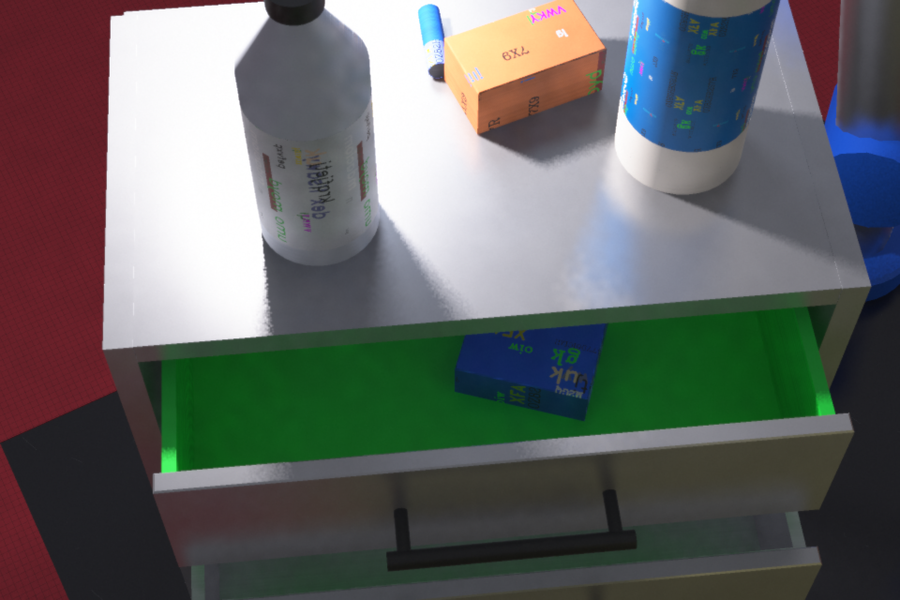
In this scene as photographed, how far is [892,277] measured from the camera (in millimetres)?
1451

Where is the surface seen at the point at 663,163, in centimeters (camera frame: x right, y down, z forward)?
(12.3, -7.8, 90.8)

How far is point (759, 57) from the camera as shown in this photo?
848 millimetres

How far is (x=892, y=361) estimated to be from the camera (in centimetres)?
143.9

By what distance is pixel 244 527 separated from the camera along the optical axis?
0.89 m

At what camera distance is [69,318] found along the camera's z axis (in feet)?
7.76

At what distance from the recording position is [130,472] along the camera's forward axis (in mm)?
1377

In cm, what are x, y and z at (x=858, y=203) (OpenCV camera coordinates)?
(35.3, -8.3, 136.5)

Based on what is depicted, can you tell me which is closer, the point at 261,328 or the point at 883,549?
the point at 261,328

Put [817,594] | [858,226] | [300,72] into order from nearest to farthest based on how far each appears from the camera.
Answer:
1. [300,72]
2. [817,594]
3. [858,226]

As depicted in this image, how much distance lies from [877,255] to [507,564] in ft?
1.91

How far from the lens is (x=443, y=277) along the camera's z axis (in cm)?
89.6

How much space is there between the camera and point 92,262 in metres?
2.42

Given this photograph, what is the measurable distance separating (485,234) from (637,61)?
0.437ft

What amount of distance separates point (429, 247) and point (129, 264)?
6.75 inches

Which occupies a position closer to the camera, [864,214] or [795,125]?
[795,125]

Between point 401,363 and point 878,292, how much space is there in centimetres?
63.2
